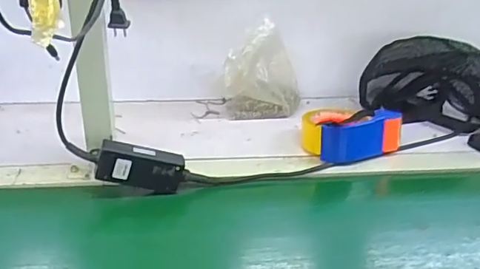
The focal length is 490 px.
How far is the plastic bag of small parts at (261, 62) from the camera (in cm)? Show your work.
Edge pixels: (265, 17), (265, 118)
Actual size ≈ 18.3 cm
Size in pixels = 118 - 17 = 101 px
Distance = focal length · actual size / size in pixels = 490 · 18.3 / 101 = 88.8 cm
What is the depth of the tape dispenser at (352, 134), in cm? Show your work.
Edge pixels: (302, 136), (400, 134)
Actual size ≈ 16.1 cm
Size in pixels = √((400 - 302)² + (136 - 134)²) = 98 px
Distance = focal length · actual size / size in pixels = 490 · 16.1 / 98 = 80.5 cm
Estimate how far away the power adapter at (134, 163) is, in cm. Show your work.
Edge pixels: (96, 160), (182, 179)
Actual size ≈ 12.1 cm
Size in pixels = √((182 - 96)² + (179 - 160)²) = 88 px
Distance = focal length · actual size / size in pixels = 490 · 12.1 / 88 = 67.4 cm
